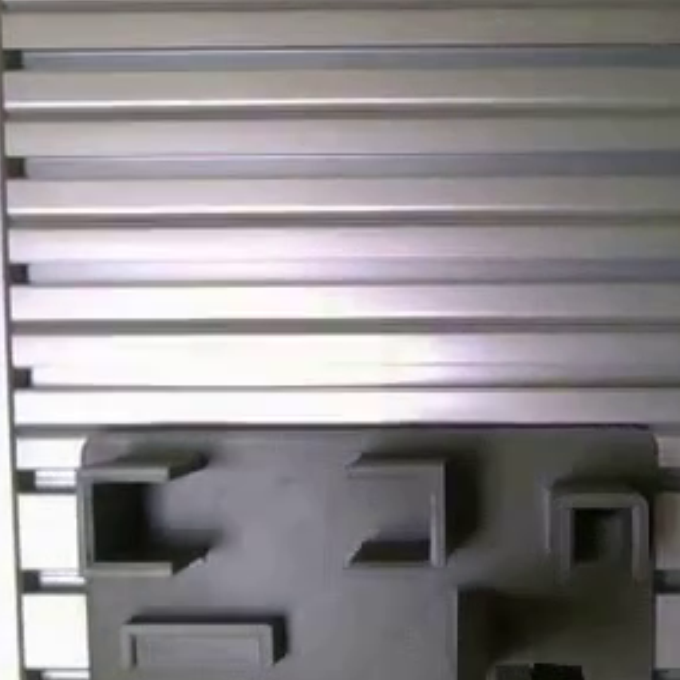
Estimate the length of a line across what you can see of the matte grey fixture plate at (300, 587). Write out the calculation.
Real size ≈ 21.4 cm
Edges: (92, 640), (651, 605)
Size in pixels = √((651 - 92)² + (640 - 605)²) = 560 px
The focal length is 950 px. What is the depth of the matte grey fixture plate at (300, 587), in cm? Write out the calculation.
Distance = focal length · real size / size in pixels = 950 · 21.4 / 560 = 36.3 cm
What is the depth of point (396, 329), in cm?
35.7
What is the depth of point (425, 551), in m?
0.334
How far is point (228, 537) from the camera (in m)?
0.358
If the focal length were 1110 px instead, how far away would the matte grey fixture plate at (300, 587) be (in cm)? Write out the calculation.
Distance = focal length · real size / size in pixels = 1110 · 21.4 / 560 = 42.4 cm
